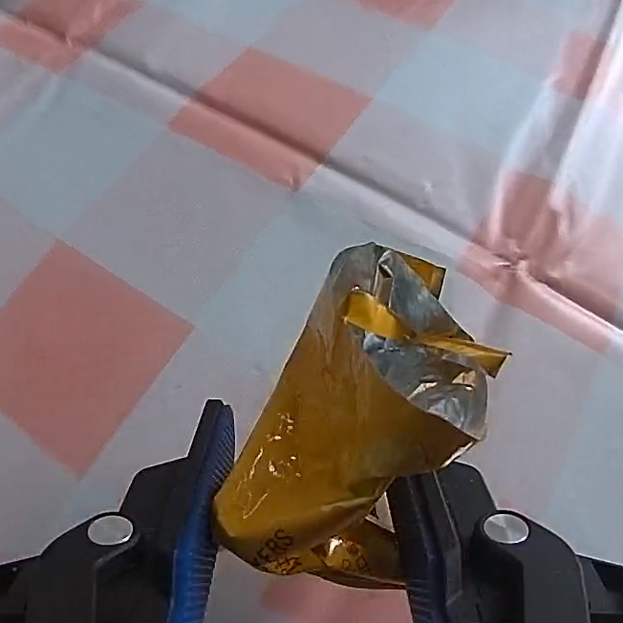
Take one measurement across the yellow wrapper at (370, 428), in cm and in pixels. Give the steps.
Physical size ≈ 3.5 cm
Edges: (276, 381), (445, 465)
Size in the image = sqrt((445 - 276)^2 + (465 - 381)^2) = 189 px
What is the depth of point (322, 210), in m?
0.189
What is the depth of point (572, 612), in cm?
6.1
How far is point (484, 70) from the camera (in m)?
0.226
